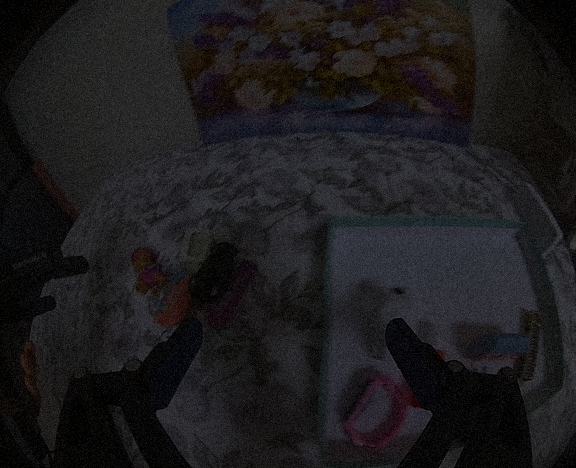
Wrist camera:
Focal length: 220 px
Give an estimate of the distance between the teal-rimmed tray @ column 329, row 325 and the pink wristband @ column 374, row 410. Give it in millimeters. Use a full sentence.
The actual distance between the teal-rimmed tray @ column 329, row 325 and the pink wristband @ column 374, row 410 is close to 89 mm.

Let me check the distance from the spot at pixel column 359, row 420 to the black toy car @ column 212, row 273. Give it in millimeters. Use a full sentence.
Measured point to point, the spot at pixel column 359, row 420 and the black toy car @ column 212, row 273 are 202 mm apart.

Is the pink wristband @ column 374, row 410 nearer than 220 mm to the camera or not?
Yes.

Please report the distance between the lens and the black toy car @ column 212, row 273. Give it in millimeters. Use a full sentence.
Relative to the camera, the black toy car @ column 212, row 273 sits at a depth of 224 mm.

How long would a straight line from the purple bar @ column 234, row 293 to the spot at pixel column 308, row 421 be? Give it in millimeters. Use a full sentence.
The direct distance between the purple bar @ column 234, row 293 and the spot at pixel column 308, row 421 works out to 146 mm.

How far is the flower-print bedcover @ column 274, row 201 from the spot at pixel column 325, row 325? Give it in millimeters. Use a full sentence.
The estimated distance from the spot at pixel column 325, row 325 to the flower-print bedcover @ column 274, row 201 is 188 mm.

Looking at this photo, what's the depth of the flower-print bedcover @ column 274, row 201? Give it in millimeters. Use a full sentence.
From the look of it, the flower-print bedcover @ column 274, row 201 is 298 mm from the camera.

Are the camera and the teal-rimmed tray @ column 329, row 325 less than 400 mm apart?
Yes.

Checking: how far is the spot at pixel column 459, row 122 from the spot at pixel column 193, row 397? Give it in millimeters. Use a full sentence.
The spot at pixel column 459, row 122 and the spot at pixel column 193, row 397 are 596 mm apart.

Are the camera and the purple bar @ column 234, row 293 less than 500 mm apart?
Yes.

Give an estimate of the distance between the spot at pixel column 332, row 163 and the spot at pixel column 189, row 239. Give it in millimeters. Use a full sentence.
The distance separating the spot at pixel column 332, row 163 and the spot at pixel column 189, row 239 is roughly 238 mm.

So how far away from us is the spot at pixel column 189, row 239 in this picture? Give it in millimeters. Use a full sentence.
The distance from the camera to the spot at pixel column 189, row 239 is 253 mm.

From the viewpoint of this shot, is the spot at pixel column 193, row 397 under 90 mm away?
No.

